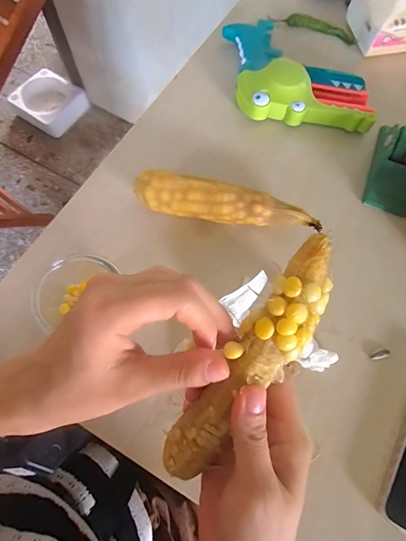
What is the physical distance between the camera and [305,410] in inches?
11.99

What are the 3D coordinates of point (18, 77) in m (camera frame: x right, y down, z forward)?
(-0.741, -0.774, 1.274)

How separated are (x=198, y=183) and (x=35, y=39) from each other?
1.529 meters

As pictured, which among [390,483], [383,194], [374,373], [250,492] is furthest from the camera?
[383,194]

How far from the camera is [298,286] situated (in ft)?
0.534

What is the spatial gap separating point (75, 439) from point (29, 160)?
109.3 cm

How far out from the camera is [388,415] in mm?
299

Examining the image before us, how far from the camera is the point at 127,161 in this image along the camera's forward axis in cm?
38.1

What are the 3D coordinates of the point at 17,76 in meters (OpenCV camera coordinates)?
(-0.747, -0.780, 1.273)

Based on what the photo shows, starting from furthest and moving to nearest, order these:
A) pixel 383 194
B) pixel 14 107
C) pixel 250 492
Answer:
1. pixel 14 107
2. pixel 383 194
3. pixel 250 492

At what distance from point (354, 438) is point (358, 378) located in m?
0.054

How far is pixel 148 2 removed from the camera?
0.813m

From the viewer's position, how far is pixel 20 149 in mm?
1190

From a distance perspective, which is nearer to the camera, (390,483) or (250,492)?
(250,492)

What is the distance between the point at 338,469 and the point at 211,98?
44.6cm

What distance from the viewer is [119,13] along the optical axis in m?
0.885

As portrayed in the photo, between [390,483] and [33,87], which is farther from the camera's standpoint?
[33,87]

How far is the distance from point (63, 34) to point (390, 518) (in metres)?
1.423

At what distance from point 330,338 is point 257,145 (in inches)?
9.78

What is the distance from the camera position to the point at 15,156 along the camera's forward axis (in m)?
1.162

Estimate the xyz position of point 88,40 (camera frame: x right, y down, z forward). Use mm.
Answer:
(-376, -755, 1041)

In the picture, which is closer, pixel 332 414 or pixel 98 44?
pixel 332 414

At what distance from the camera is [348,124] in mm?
400
